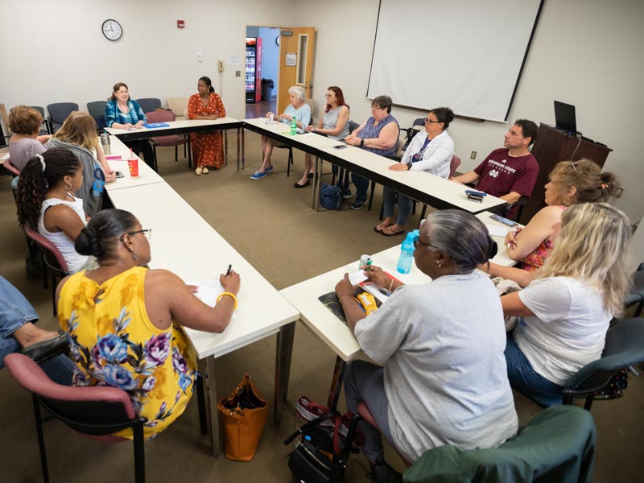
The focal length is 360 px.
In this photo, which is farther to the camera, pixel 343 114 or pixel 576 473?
pixel 343 114

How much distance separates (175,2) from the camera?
6.40 m

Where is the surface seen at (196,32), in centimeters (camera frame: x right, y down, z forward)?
(-237, -395, 681)

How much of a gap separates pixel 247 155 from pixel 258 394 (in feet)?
16.4

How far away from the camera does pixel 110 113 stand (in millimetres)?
4395

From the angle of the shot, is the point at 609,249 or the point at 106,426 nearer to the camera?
the point at 106,426

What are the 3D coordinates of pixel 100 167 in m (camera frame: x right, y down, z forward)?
(-1.58, -0.52, 2.56)

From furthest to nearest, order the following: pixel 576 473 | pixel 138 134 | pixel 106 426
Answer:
pixel 138 134, pixel 106 426, pixel 576 473

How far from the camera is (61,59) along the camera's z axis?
5.75 metres

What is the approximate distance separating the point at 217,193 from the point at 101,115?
9.97 ft

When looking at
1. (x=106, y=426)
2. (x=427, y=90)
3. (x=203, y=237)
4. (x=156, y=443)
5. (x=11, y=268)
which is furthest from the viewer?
(x=427, y=90)

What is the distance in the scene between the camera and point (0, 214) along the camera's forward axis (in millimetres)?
3721

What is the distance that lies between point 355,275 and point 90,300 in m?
1.13

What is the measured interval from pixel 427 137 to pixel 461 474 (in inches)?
125

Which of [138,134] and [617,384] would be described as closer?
[617,384]

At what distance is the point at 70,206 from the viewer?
1937 millimetres

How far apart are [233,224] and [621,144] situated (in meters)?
4.56

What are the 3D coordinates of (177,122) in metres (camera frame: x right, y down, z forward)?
(-1.97, -1.62, 4.92)

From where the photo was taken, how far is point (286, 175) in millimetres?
5395

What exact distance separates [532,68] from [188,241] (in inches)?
197

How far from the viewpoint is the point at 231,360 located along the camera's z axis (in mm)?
2201

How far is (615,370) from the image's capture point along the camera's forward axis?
4.29 ft

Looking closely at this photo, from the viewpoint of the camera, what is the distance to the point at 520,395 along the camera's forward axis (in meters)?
2.16
